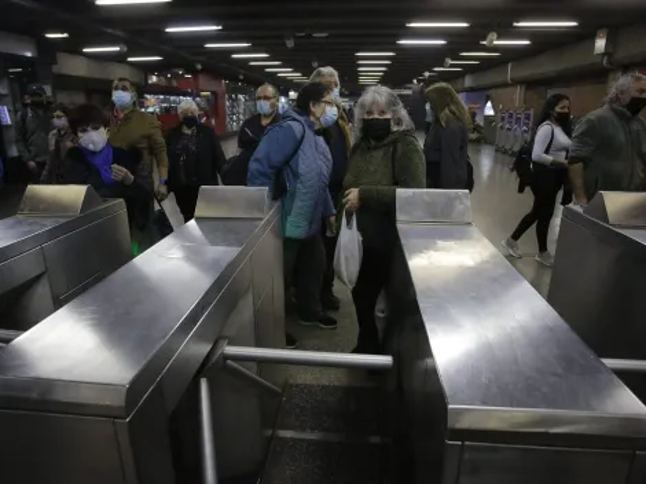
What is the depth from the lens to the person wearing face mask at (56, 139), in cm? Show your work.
Opposite edges: (66, 107), (53, 183)
Real size across the view ≈ 37.5 cm
Apparent size = √((66 − 53)² + (183 − 107)²) = 77 px
Focal length ≈ 470 px
Depth = focal length × real size ÷ apparent size = 470 × 37.5 ÷ 77 = 228.9 cm
